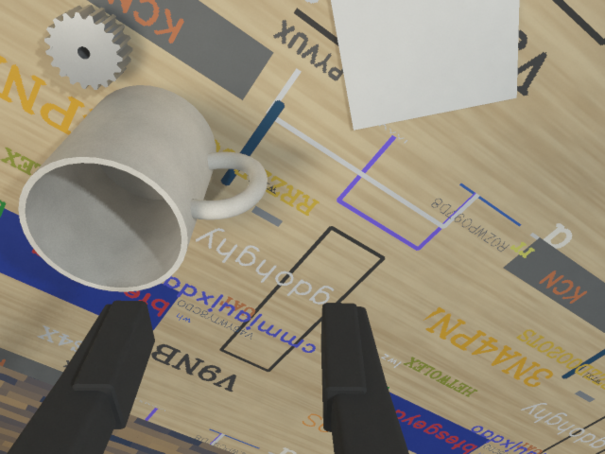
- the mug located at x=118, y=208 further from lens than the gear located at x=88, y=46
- yes
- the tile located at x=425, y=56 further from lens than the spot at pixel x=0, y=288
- no
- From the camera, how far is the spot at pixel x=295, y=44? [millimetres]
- The spot at pixel x=295, y=44 sits about 282 millimetres away.
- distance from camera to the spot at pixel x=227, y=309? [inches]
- Approximately 15.9 inches.
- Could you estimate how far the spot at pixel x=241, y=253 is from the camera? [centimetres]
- 36.9 centimetres or so.
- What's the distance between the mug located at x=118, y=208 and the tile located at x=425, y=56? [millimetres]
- That's roughly 209 millimetres.
